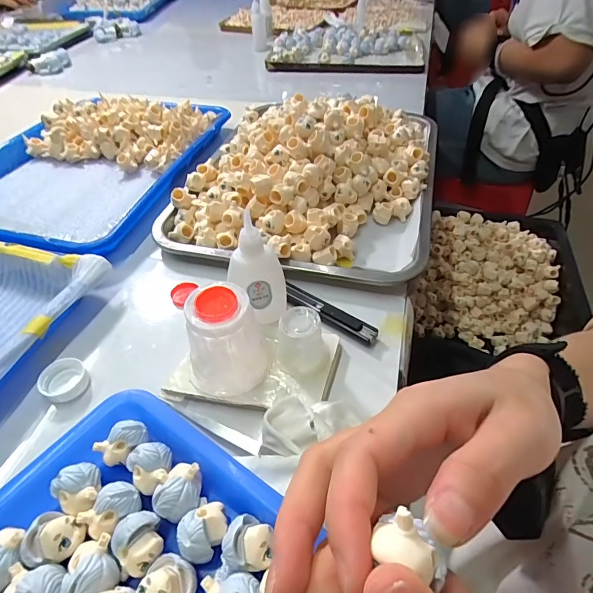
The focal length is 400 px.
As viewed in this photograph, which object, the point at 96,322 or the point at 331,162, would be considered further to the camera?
the point at 331,162

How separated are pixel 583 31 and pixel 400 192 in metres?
0.564

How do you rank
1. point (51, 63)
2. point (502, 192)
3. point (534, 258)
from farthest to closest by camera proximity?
point (502, 192) > point (51, 63) > point (534, 258)

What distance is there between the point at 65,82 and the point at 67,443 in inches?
32.14

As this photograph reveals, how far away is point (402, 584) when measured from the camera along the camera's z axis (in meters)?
0.103

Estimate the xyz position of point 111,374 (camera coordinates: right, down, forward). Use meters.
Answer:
(-0.137, 0.057, 0.293)

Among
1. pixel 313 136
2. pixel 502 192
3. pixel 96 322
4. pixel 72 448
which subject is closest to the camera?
pixel 72 448

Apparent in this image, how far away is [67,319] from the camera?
32.7 centimetres

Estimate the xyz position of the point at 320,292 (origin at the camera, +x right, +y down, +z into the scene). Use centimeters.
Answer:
(2.0, -0.3, 33.8)

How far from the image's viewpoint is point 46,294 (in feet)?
1.126

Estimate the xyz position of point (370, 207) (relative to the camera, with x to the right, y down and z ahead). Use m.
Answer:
(0.077, -0.093, 0.413)

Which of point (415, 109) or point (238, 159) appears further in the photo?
point (415, 109)

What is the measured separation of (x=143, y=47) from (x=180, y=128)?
2.012ft

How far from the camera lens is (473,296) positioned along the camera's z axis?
613mm

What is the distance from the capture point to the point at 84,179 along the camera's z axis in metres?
0.470

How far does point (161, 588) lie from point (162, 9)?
136.7 cm

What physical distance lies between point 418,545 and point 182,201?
36.2 centimetres

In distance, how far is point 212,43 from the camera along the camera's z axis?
0.922m

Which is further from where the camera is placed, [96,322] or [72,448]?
[96,322]

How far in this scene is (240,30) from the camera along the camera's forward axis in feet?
2.990

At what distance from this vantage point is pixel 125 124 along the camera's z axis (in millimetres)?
503

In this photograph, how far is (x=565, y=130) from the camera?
871 millimetres

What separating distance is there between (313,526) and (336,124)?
38.0 centimetres
